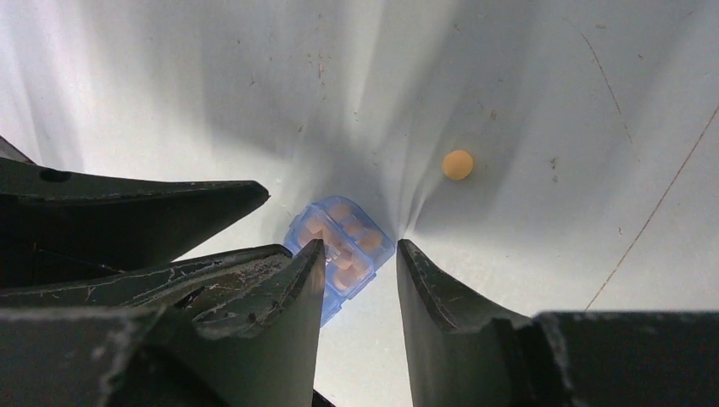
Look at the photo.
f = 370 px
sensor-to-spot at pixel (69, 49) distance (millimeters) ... 265
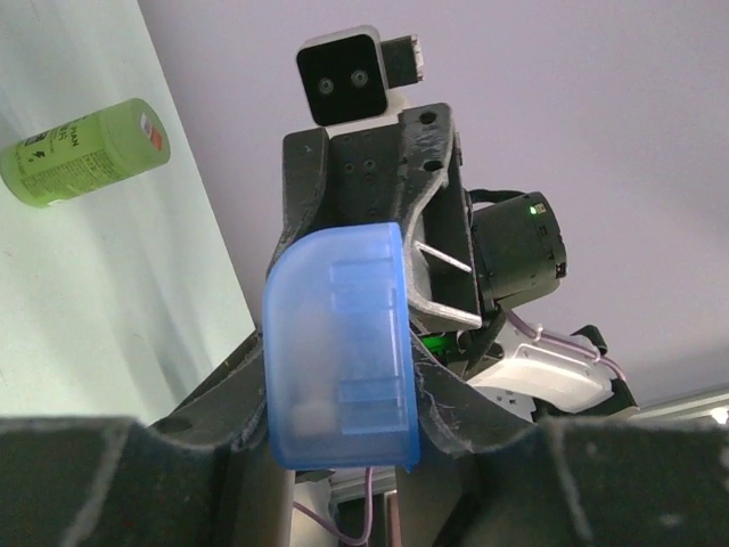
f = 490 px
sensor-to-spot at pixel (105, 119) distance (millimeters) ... 332
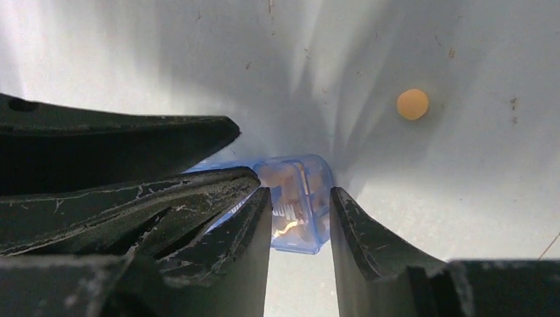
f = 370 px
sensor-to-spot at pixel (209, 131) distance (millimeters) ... 161
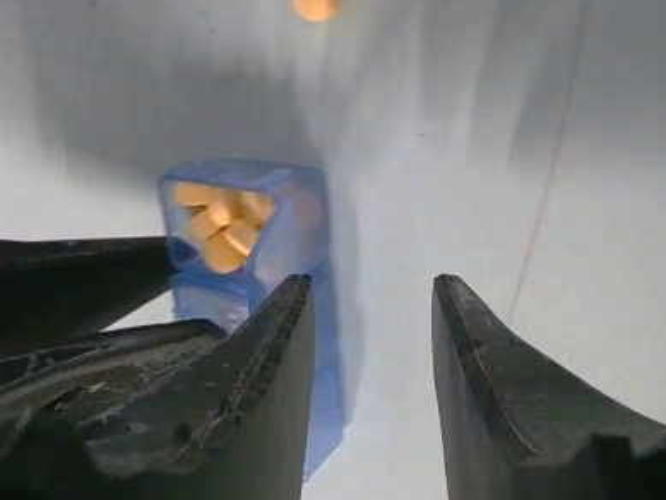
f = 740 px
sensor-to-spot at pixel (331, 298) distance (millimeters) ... 200
